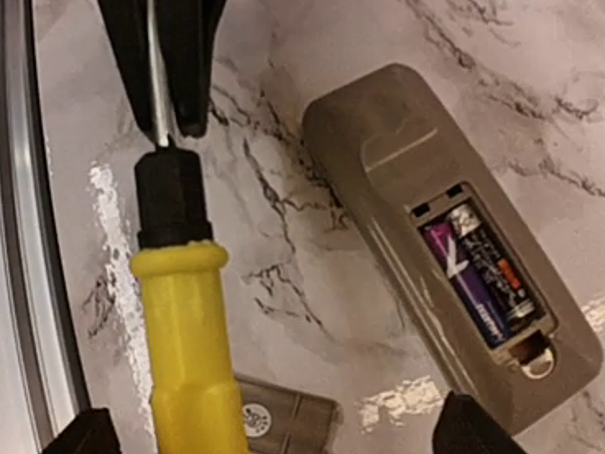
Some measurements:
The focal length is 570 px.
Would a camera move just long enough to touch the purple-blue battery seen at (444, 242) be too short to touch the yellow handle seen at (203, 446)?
no
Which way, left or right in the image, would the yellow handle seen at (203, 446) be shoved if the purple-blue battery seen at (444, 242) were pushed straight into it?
left
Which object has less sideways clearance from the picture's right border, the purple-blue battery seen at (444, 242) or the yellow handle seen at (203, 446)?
the purple-blue battery
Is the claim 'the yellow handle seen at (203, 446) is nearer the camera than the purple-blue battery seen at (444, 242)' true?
yes
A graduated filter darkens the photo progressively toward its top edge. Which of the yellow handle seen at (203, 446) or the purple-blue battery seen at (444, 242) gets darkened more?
the purple-blue battery
